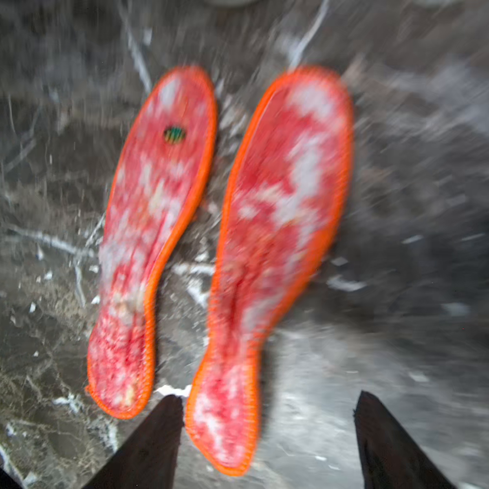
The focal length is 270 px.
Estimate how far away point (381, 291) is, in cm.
15.9
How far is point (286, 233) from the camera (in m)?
0.167
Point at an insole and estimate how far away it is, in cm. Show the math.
Pixel: (289, 177)
Edges: (217, 255), (308, 281)
Apparent size = sqrt((308 - 217)^2 + (281 - 255)^2) = 95 px
True size: about 5.8 cm
Depth = focal length * true size / apparent size = 270 * 5.8 / 95 = 16.5 cm
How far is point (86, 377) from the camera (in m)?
0.216
